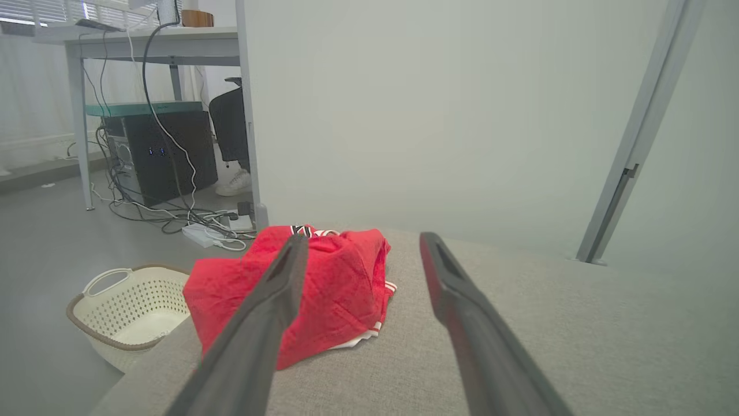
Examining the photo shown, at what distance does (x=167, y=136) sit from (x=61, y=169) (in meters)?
1.119

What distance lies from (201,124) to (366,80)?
4.853 feet

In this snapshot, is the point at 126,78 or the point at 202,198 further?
the point at 126,78

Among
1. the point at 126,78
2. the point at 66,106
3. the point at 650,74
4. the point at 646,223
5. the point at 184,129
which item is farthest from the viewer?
the point at 126,78

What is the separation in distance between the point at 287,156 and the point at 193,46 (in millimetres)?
530

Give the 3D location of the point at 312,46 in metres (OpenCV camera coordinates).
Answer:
(-0.153, -0.465, 0.743)

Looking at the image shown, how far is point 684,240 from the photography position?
2.208 ft

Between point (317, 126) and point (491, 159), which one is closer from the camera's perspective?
point (491, 159)

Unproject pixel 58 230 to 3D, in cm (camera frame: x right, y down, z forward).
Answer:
(-146.8, 4.3, 126.0)

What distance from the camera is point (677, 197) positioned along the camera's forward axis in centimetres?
64.6

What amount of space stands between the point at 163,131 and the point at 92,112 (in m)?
0.311

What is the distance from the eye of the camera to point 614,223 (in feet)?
2.336

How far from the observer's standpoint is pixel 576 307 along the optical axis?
352mm

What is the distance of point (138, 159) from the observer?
1.436 m

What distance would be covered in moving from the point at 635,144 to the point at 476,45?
438mm

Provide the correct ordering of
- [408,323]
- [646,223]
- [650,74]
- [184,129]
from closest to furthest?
1. [408,323]
2. [650,74]
3. [646,223]
4. [184,129]

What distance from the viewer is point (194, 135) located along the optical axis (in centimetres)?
172.1

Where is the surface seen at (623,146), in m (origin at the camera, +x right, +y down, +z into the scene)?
(0.593, -0.176, 0.640)

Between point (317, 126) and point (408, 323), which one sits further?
point (317, 126)

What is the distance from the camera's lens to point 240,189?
1.833m

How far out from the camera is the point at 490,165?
73.7 cm

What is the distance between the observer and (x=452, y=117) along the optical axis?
0.719m

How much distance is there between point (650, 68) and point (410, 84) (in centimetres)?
51.9
